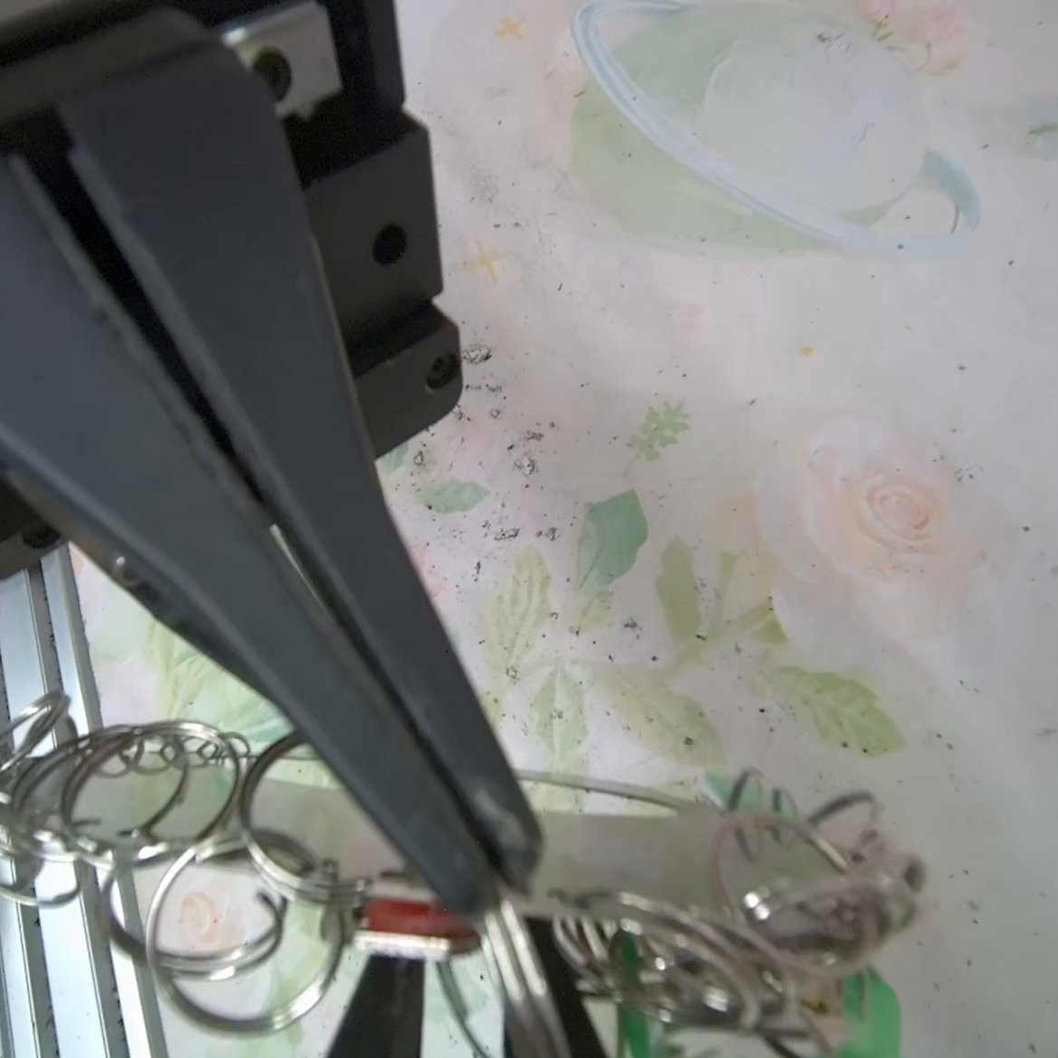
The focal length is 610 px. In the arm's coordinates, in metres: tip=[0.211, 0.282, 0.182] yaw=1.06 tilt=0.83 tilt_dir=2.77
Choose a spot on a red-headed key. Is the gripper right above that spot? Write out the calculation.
Red-headed key: at (417, 923)
Spot straight below the gripper: (515, 851)
Offset right in the picture: about -0.002 m
Offset up in the picture: about 0.002 m
Picture right, in the arm's axes = (cos(yaw), sin(yaw)) = (cos(1.06), sin(1.06)) = (0.489, 0.872)
Picture up, in the arm's axes = (-sin(yaw), cos(yaw)) = (-0.872, 0.489)
Move = offset right * picture right + offset up * picture up = -0.002 * (0.489, 0.872) + 0.002 * (-0.872, 0.489) = (-0.003, -0.001) m
Goal = tip + move = (0.211, 0.282) + (-0.003, -0.001) = (0.208, 0.281) m
Length of the move = sqrt((-0.003)^2 + (-0.001)^2) = 0.003 m
Lined up (within 0.02 m)? 0.003 < 0.02, so yes
